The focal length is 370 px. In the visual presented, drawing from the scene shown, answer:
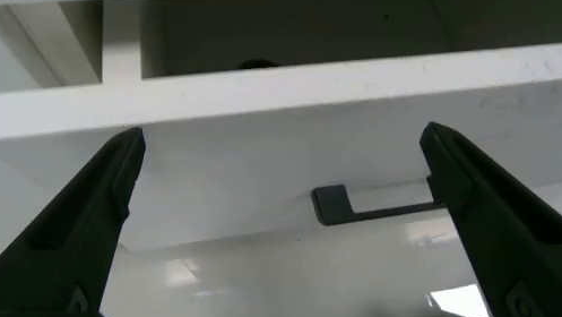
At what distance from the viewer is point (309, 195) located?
0.720 feet

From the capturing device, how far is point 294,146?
0.530 ft

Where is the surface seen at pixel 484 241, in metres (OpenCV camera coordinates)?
(0.052, 0.021, 0.098)

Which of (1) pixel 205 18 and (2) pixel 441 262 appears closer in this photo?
(1) pixel 205 18

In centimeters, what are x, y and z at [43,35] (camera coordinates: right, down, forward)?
(-9.9, -5.1, 15.0)

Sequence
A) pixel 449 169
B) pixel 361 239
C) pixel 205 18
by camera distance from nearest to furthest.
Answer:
pixel 449 169
pixel 205 18
pixel 361 239

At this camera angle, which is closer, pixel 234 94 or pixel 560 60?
pixel 234 94

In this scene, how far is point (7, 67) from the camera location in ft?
0.512

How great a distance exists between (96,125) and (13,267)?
6.1 cm

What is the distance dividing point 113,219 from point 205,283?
517mm

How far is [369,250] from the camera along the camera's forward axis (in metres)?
0.642

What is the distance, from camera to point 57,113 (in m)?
0.121

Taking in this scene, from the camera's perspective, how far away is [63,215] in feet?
0.286

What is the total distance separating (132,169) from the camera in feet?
0.371

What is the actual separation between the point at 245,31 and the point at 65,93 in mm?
279

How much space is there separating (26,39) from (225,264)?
1.638ft

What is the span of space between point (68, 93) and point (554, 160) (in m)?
0.277

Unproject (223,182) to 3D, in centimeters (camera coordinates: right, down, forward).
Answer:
(-2.8, 1.2, 18.0)

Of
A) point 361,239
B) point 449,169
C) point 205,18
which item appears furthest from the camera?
point 361,239

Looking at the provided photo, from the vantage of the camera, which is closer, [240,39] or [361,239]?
[240,39]

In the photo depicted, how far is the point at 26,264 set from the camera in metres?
0.073

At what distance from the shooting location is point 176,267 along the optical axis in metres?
0.585

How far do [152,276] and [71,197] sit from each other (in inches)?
21.06
